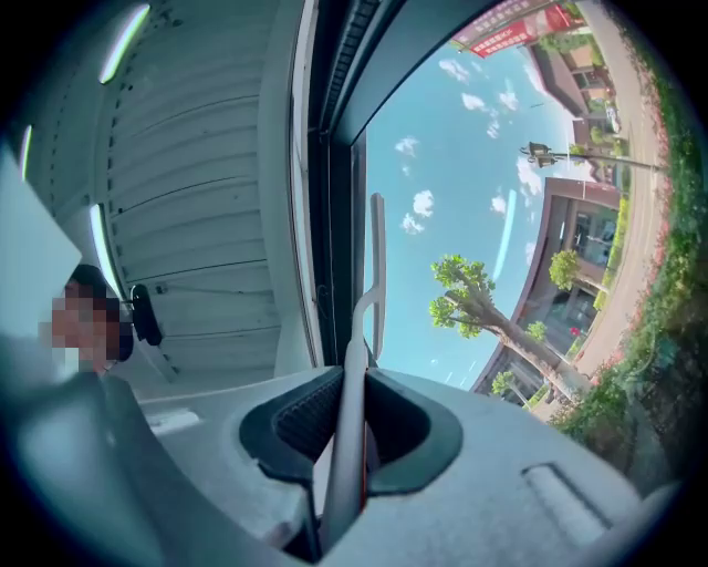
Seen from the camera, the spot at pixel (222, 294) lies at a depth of 1.28 metres.
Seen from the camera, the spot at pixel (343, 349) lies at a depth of 0.52 metres.
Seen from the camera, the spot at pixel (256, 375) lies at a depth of 1.71 metres.
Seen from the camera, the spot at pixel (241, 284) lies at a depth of 1.30 metres.
